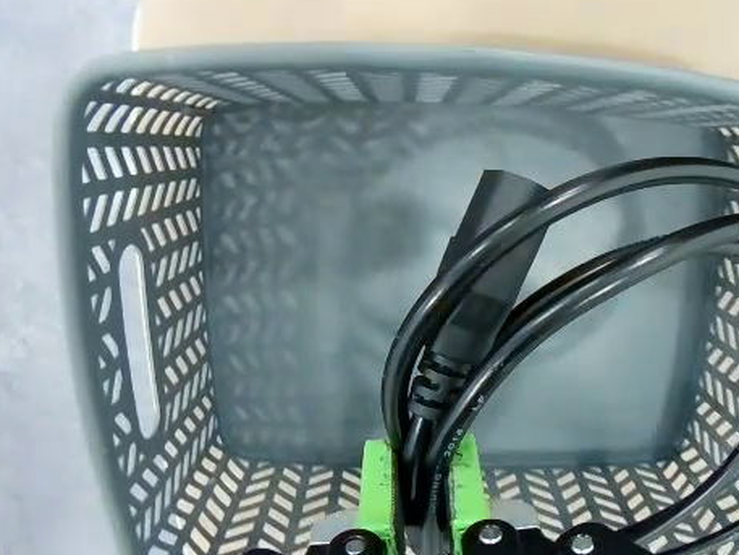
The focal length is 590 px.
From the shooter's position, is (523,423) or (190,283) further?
(523,423)

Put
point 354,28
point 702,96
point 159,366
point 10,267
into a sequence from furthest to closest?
point 10,267 > point 354,28 > point 159,366 > point 702,96

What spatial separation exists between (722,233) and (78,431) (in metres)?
1.612

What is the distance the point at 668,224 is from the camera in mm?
284

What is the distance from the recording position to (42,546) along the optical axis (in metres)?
1.538

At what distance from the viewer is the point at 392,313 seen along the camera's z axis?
0.306 meters

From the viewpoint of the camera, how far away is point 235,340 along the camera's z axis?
315 millimetres

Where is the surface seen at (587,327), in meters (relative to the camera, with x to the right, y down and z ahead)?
(0.118, 0.027, 0.302)

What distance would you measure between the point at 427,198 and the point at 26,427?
62.17 inches

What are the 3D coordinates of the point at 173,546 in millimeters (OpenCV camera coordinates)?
(-94, 125, 245)

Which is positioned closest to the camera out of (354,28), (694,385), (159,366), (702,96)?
(702,96)

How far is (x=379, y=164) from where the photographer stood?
0.287m

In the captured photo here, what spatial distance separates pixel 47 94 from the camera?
120.6 cm

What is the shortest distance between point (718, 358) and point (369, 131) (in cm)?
22.4

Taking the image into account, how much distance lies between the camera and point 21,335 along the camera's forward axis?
1.352 meters

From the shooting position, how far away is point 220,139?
28.7 cm

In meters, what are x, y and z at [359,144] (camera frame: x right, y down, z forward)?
(-0.005, -0.065, 0.285)

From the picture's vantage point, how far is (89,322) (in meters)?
0.195

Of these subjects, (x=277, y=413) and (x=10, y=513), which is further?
(x=10, y=513)

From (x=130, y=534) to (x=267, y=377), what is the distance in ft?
0.409

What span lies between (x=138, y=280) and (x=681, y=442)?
0.311m

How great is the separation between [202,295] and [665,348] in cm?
25.8

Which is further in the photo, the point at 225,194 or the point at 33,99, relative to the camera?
the point at 33,99
